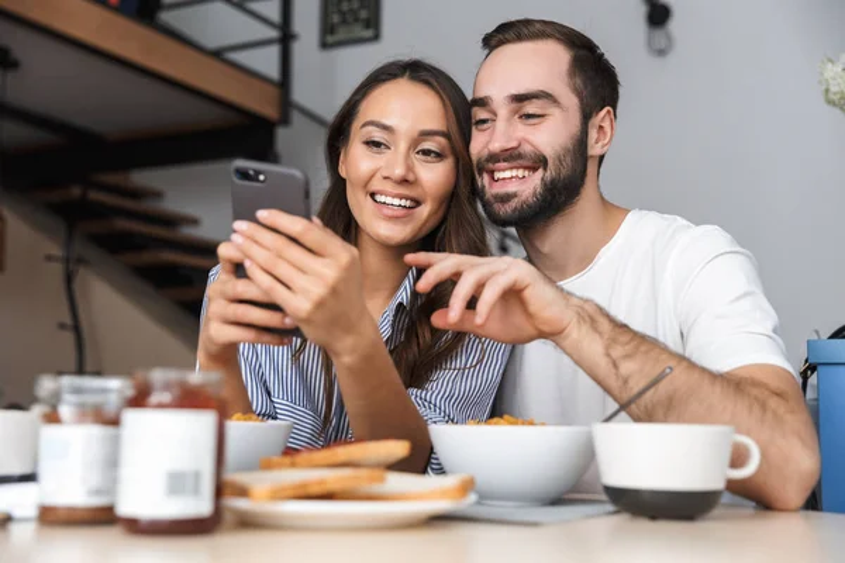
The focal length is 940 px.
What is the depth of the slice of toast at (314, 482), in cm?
78.4
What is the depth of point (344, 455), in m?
0.85
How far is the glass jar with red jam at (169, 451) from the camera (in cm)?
69.6
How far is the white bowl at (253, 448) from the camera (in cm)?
95.8
